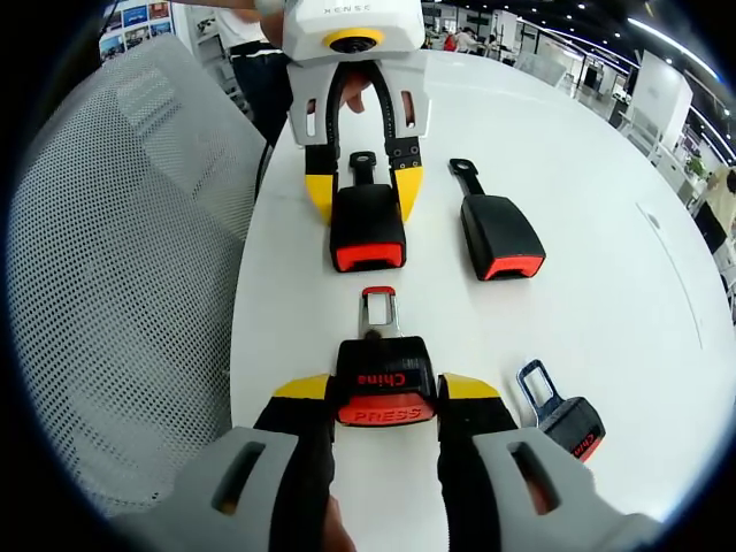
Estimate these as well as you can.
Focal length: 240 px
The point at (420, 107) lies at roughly 14.0 centimetres from the camera.
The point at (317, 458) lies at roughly 5.9 centimetres from the camera.
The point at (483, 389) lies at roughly 8.9 centimetres from the camera.
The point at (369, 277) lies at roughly 17.3 centimetres from the camera.
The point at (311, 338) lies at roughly 15.0 centimetres from the camera.
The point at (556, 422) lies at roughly 9.7 centimetres from the camera.
